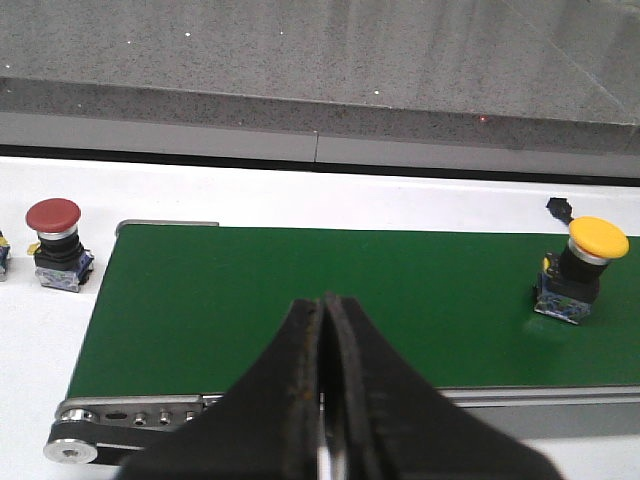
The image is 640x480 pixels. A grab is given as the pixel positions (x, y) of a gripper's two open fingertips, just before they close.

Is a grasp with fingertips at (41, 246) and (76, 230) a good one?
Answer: No

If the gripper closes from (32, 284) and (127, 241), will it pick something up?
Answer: No

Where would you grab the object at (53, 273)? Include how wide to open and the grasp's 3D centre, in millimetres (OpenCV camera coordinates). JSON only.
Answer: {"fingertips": [[19, 249], [100, 228]], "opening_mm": 61, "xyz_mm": [-215, 17, 409]}

